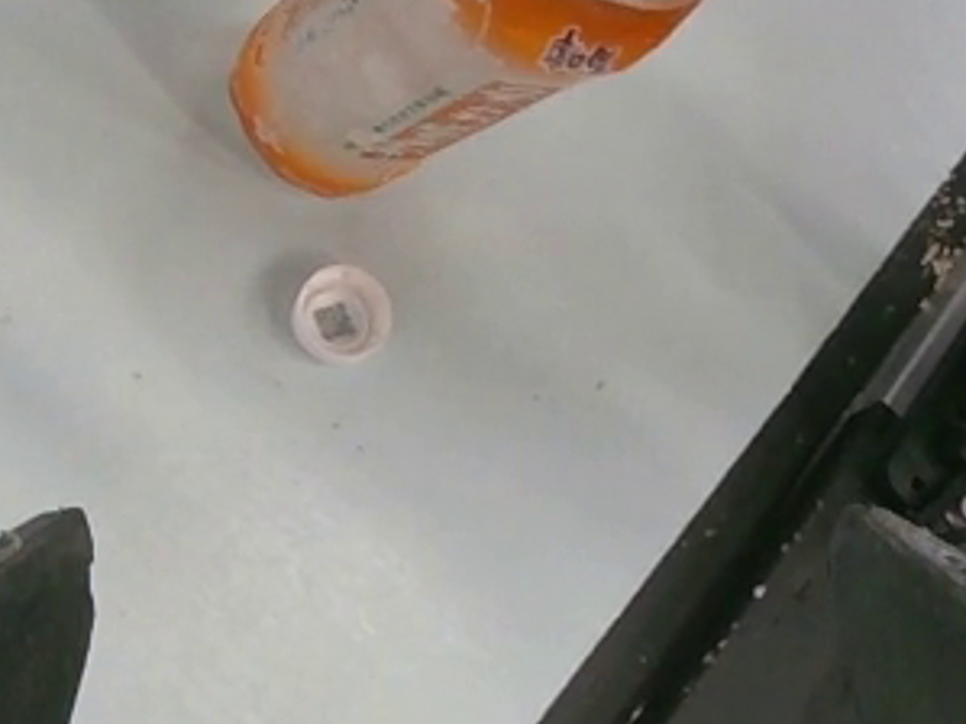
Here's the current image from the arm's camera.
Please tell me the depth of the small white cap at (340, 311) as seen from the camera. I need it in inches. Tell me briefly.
Roughly 16.1 in.

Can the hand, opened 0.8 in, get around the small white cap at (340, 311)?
nope

